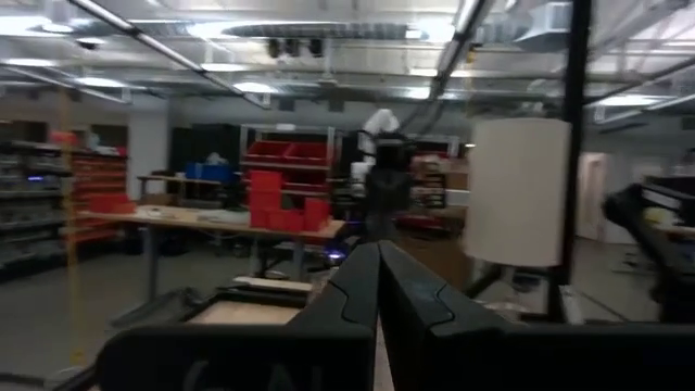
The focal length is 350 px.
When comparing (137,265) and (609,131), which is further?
(609,131)

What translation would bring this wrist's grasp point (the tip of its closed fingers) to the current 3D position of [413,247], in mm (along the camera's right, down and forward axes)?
(424, 310, 2304)

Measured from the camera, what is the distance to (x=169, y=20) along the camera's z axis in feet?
11.945

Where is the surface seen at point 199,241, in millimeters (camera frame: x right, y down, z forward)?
(-2132, 604, 4962)

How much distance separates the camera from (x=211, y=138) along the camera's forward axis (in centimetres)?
507.3

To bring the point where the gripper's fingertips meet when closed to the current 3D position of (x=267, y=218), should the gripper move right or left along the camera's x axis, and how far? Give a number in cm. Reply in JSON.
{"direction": "left", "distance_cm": 56.6}

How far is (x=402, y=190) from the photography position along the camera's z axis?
20.64 inches

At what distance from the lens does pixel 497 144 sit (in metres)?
0.595

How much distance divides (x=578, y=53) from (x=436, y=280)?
0.770m

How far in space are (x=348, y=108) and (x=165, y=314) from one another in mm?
3661

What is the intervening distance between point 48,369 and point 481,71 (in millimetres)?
5016

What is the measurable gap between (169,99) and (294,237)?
4.150m

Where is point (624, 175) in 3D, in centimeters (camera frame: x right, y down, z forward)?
(371.8, -31.9, 470.0)

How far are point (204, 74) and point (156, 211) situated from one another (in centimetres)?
295.2

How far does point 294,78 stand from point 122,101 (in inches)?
104.39

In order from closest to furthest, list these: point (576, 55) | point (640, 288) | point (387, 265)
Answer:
point (387, 265) < point (576, 55) < point (640, 288)

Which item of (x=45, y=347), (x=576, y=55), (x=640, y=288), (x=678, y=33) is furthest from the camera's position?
(x=640, y=288)

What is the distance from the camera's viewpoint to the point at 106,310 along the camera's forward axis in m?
2.821

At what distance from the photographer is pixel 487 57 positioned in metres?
4.469

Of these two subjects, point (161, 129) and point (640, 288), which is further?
point (161, 129)

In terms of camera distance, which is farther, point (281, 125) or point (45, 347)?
point (281, 125)

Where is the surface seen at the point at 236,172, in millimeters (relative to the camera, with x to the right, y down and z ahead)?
(-1508, -357, 4662)

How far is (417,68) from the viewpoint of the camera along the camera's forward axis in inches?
181.75

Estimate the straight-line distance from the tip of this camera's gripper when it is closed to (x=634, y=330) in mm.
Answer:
76

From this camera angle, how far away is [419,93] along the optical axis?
512.5 cm

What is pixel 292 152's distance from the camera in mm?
4496

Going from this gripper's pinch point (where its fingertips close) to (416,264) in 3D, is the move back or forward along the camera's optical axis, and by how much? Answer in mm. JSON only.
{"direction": "back", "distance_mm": 23}
